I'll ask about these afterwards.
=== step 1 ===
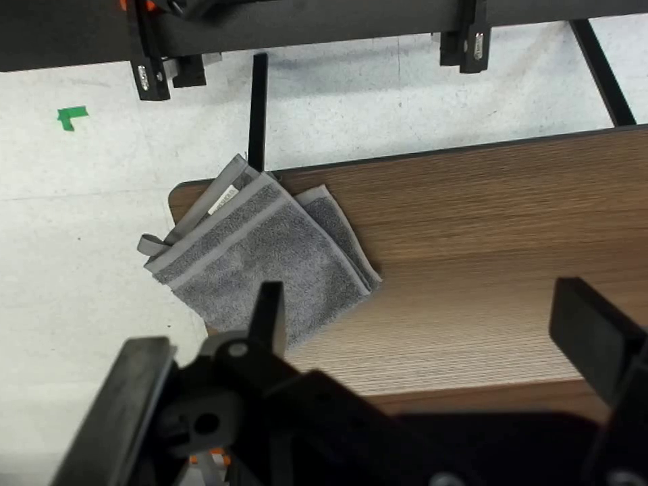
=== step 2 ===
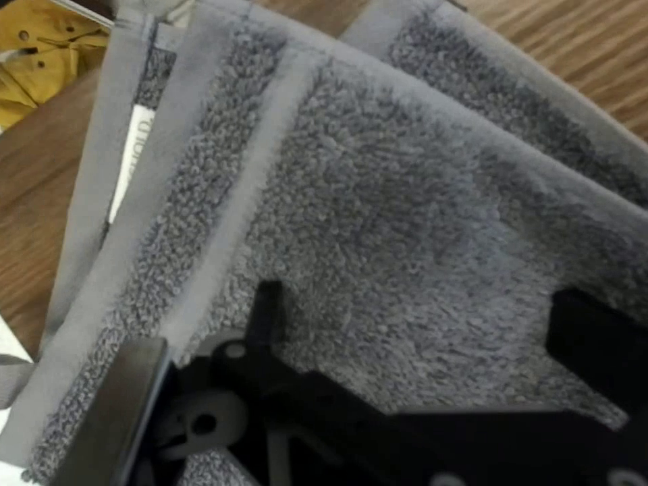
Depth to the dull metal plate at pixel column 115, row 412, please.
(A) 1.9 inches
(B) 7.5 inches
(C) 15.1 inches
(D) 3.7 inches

(D)

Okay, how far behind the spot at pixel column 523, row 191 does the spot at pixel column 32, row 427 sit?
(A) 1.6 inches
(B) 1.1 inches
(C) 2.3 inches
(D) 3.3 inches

(A)

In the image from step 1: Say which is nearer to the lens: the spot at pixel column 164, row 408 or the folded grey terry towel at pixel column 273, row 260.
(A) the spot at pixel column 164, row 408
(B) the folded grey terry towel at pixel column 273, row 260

(A)

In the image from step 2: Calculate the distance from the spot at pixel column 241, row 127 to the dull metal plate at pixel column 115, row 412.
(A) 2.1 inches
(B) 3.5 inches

(B)

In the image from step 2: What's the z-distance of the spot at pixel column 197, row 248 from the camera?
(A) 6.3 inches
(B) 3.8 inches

(A)

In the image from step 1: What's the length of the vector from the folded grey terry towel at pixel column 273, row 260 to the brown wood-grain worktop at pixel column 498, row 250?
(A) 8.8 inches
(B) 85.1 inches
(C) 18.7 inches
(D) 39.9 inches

(A)

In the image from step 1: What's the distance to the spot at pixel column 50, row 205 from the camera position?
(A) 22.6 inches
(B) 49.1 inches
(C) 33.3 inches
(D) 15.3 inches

(B)

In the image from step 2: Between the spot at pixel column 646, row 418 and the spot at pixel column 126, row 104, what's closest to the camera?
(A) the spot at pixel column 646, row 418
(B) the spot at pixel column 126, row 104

(A)

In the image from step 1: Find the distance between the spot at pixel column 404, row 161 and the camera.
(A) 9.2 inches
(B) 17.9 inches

(B)

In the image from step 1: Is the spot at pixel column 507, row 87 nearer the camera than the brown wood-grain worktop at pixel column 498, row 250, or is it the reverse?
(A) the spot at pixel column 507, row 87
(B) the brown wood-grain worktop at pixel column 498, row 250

(B)

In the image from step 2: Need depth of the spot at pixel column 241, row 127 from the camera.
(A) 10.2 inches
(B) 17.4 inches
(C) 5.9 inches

(C)

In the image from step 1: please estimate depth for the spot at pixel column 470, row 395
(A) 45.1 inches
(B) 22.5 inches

(B)

